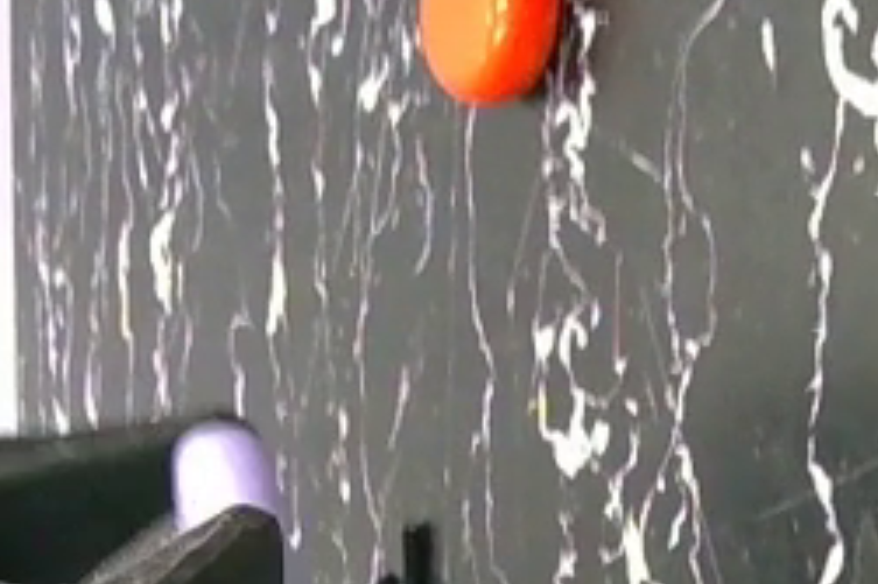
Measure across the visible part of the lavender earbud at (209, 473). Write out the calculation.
Physical span: about 2.2 cm
Opposite edges: (173, 479), (270, 464)
Span in the image = sqrt((270 - 173)^2 + (479 - 464)^2) = 98 px
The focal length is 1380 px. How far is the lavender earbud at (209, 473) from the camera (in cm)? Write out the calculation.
Distance = focal length * physical span / span in the image = 1380 * 2.2 / 98 = 31.0 cm
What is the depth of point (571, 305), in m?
0.353
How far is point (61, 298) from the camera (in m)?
0.728
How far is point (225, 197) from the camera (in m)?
0.538
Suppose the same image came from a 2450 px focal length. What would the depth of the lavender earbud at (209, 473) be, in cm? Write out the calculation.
Distance = focal length * physical span / span in the image = 2450 * 2.2 / 98 = 55.0 cm
